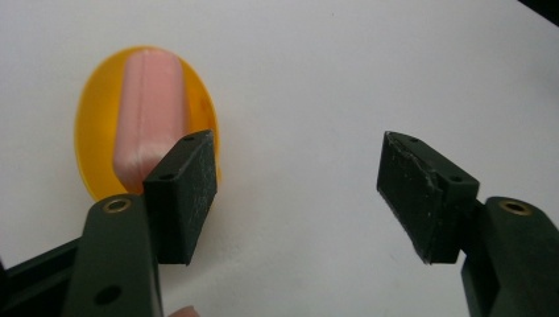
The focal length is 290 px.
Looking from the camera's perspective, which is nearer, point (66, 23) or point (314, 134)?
point (314, 134)

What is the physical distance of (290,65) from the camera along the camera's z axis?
0.926 feet

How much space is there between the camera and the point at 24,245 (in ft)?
0.537

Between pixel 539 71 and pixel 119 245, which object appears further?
pixel 539 71

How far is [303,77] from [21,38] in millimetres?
249

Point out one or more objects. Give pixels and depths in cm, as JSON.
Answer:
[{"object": "small orange oval dish", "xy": [98, 124], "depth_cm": 16.4}, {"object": "pink oblong block", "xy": [148, 110], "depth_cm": 13.6}]

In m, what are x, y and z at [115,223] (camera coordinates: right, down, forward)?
(-0.038, 0.016, 0.067)

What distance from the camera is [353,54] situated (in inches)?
12.15

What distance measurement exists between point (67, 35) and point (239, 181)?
21.4cm

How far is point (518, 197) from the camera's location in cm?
23.7

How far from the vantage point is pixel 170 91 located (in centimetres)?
14.8

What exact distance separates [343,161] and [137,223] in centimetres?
18.4

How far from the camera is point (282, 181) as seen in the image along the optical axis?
0.211m

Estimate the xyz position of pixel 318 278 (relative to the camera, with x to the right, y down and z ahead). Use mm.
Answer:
(25, 75, 178)

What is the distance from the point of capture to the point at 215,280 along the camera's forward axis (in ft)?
0.551

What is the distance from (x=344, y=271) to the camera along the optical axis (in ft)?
0.599

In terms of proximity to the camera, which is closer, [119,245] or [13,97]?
[119,245]

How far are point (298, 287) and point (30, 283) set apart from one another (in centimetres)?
13.9
